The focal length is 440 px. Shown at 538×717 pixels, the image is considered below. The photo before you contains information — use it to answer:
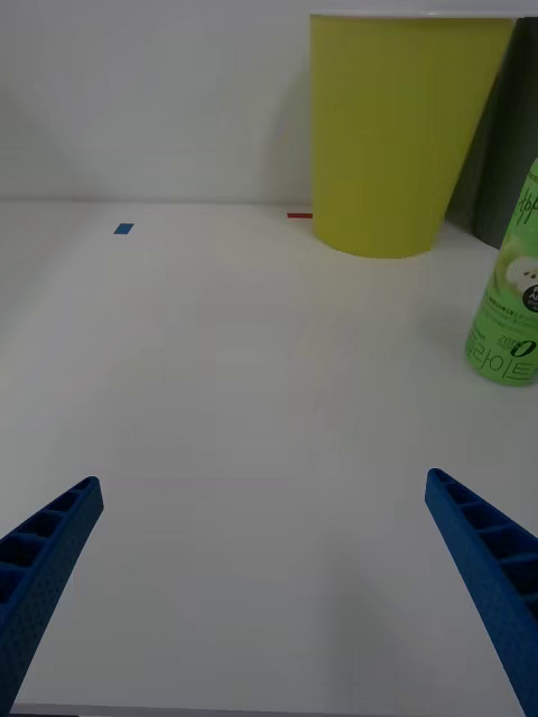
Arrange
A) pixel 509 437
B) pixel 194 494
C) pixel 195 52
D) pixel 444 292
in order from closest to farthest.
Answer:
pixel 194 494, pixel 509 437, pixel 444 292, pixel 195 52

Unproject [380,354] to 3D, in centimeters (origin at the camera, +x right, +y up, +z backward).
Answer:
(9.7, 0.5, -37.6)

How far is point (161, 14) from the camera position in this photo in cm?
51.8

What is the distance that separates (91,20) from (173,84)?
0.111m

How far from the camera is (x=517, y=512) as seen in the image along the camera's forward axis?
0.258 m

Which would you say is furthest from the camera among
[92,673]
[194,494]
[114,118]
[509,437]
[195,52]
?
[114,118]

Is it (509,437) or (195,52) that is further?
(195,52)

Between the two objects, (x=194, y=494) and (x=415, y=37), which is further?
(x=415, y=37)

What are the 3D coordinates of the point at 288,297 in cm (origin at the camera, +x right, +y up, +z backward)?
(2.2, 6.5, -44.8)

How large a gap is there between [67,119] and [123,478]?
53.9cm

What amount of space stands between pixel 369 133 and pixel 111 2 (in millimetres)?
354

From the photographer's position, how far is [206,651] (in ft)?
0.667

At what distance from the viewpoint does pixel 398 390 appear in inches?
13.43

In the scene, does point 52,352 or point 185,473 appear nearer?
point 185,473

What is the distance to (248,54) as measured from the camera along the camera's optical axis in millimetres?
540

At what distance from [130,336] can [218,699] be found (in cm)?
28.5

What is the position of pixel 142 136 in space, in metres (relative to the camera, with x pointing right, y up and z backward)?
(-0.170, 0.308, -0.599)

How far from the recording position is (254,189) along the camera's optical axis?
2.101ft

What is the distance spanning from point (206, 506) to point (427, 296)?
31.6 cm

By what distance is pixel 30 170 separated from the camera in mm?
635

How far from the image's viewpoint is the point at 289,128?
588 millimetres

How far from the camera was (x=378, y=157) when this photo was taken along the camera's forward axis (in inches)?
17.56

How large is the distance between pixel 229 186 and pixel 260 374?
0.391 meters
